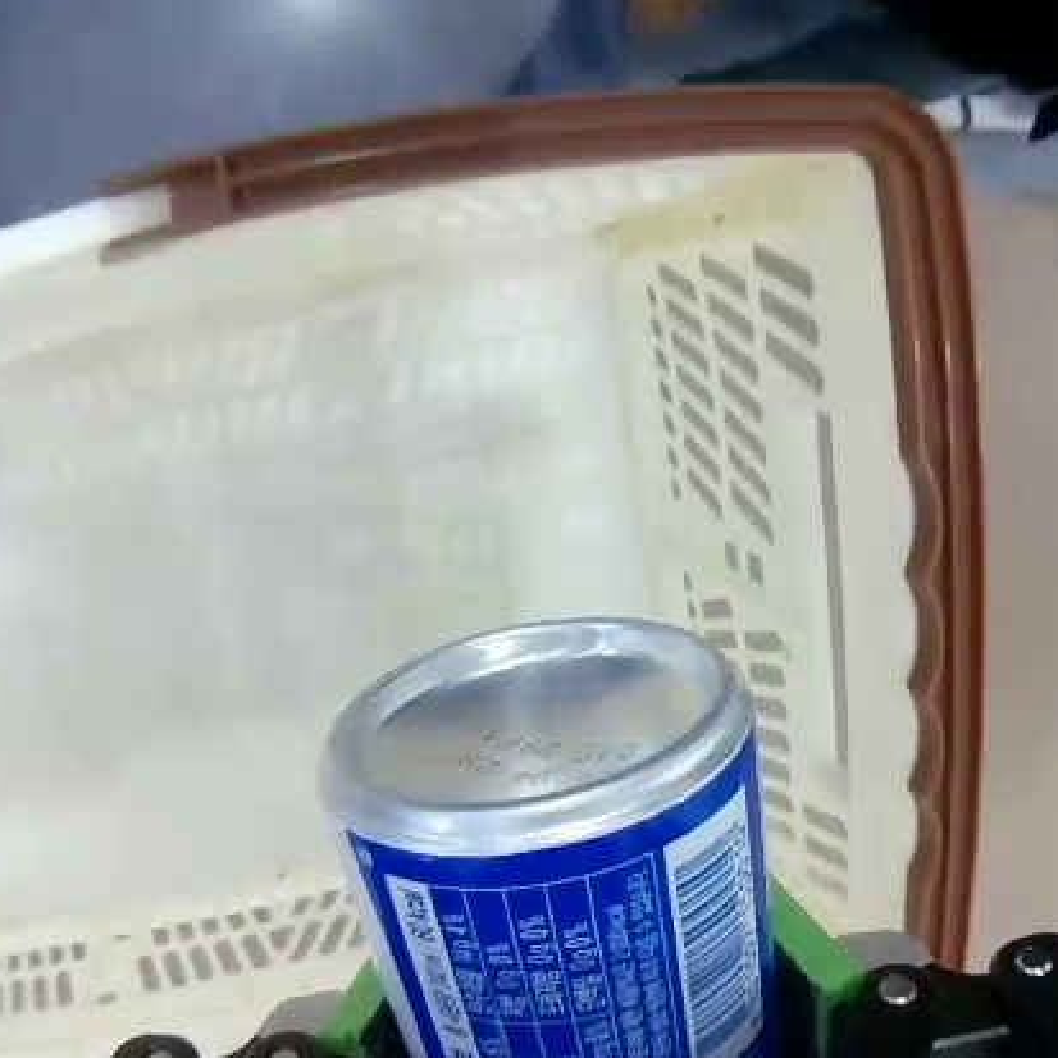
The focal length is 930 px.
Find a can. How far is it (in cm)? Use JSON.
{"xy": [562, 890], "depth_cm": 9.2}
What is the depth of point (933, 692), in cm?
19.7
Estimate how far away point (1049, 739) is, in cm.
47.8
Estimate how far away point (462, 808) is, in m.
0.093
